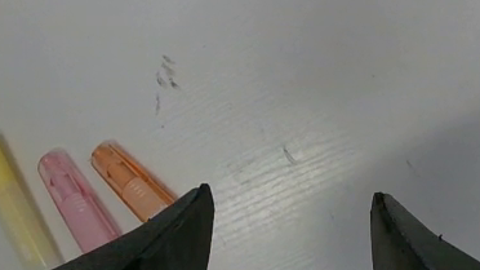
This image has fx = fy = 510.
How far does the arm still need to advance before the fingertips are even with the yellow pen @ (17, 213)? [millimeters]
109 millimeters forward.

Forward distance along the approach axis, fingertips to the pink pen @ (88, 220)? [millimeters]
Roughly 105 millimeters.

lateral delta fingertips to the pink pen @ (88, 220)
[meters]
Estimate: 0.157 meters to the left.

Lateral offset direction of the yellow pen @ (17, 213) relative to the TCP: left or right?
It's left for the yellow pen @ (17, 213).

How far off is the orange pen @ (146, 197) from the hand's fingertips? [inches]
approx 9.5 inches

